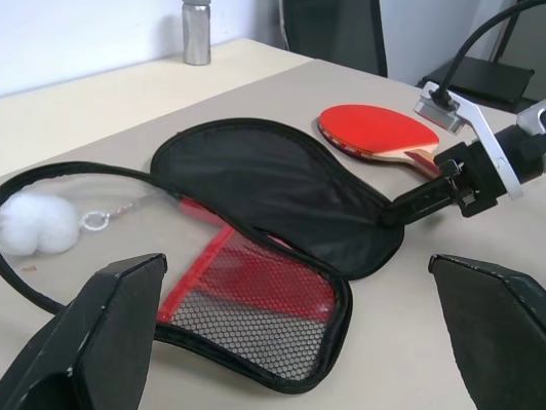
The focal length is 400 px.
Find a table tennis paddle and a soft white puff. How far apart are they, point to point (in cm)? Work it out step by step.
Table tennis paddle: pixel (367, 133), depth ≈ 56.1 cm
Soft white puff: pixel (33, 223), depth ≈ 31.0 cm
Offset in the image plane ≈ 35.0 cm
Depth offset = 56.1 - 31.0 = 25.1 cm
Straight-line distance = √(offset in the image plane² + depth offset²) = √(35.0² + 25.1²) = 43.1 cm
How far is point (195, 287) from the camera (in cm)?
31.1
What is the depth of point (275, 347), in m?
0.28
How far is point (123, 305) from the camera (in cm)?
7.3
